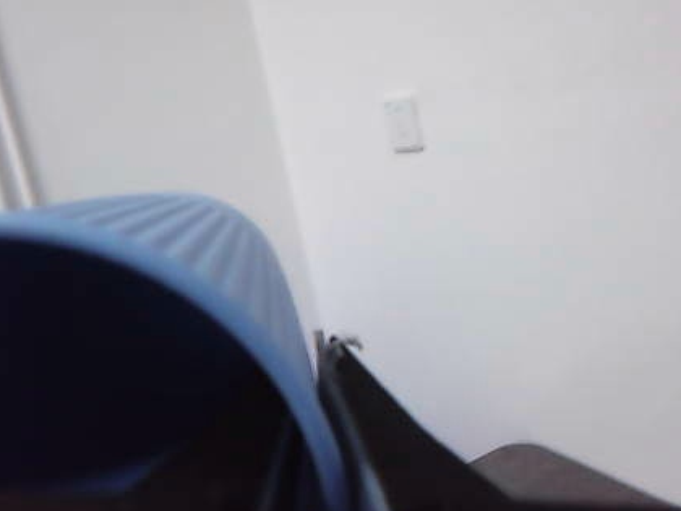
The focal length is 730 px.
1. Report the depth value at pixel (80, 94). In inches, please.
Roughly 54.8 in.
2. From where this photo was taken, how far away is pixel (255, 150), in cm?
Roughly 152.2 cm.
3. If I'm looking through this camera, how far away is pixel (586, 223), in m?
Roughly 0.923 m.
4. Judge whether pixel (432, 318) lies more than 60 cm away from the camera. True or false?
True.
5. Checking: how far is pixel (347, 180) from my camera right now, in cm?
Roughly 131.8 cm.
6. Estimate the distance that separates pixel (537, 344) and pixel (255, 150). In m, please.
Roughly 0.746 m.
